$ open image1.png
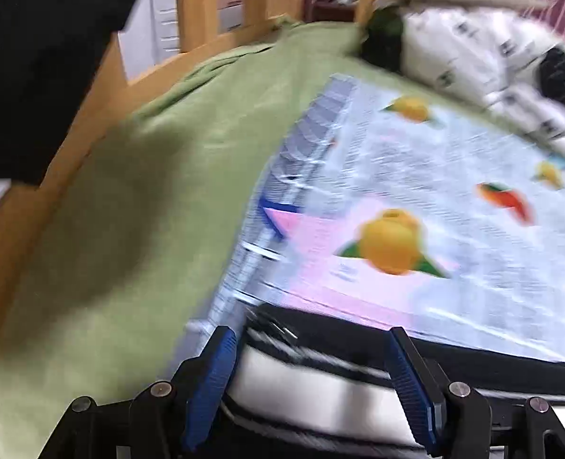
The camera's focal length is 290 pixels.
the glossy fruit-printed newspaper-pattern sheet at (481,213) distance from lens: 23.4 cm.
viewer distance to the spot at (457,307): 17.4 cm.
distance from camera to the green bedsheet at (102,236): 20.5 cm.
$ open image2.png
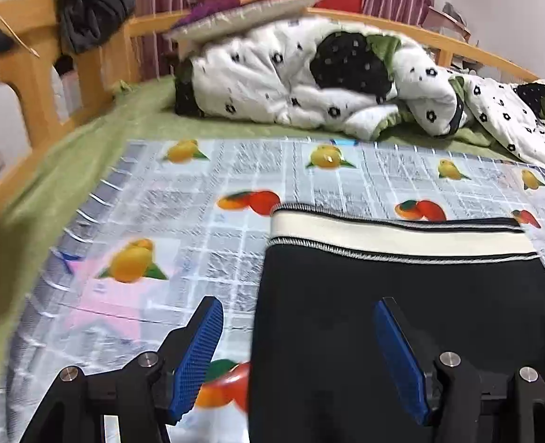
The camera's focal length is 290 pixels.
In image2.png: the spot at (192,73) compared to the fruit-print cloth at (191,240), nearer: The fruit-print cloth at (191,240).
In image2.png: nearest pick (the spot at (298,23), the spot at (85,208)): The spot at (85,208).
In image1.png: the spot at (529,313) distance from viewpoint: 16.6 cm.
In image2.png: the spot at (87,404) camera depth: 5.7 cm.
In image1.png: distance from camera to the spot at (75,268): 18.4 cm.
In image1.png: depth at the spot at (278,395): 12.6 cm.
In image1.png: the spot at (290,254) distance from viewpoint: 20.5 cm.
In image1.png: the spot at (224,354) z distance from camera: 9.9 cm.
